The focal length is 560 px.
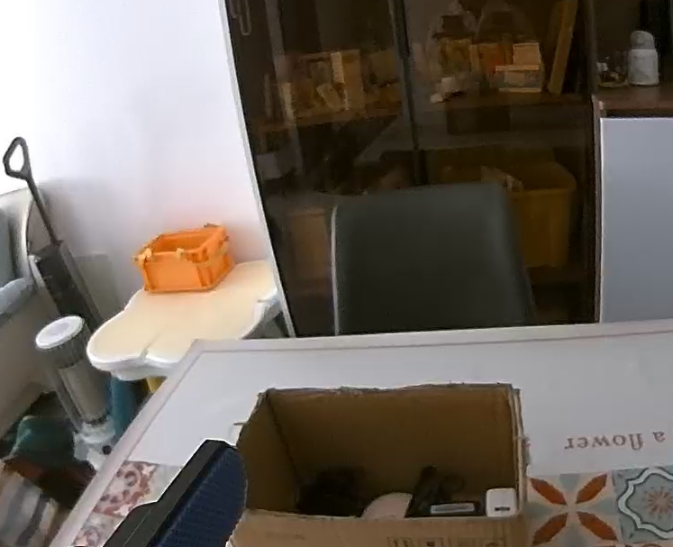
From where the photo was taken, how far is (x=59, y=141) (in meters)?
1.97

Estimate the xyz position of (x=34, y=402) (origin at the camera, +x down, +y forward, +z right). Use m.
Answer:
(0.508, 2.044, -1.294)

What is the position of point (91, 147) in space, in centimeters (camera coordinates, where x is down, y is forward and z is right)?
(-47.0, 193.8, -95.2)

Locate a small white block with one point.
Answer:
(500, 502)

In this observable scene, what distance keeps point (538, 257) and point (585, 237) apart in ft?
0.46

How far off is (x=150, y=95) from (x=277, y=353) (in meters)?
1.31

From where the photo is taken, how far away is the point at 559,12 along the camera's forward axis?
1081 mm

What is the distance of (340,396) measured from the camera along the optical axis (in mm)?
493

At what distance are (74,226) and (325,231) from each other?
1.23 m

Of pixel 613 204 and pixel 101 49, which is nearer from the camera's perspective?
pixel 613 204

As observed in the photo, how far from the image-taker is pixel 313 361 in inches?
32.52

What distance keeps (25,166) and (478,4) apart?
1598 millimetres

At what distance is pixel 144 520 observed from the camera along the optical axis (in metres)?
0.09

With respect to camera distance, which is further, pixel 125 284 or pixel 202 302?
pixel 125 284

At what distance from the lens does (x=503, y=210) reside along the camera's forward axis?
105.4 centimetres

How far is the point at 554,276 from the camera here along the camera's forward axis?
4.545ft

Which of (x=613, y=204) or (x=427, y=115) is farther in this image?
(x=427, y=115)

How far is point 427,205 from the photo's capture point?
43.04 inches
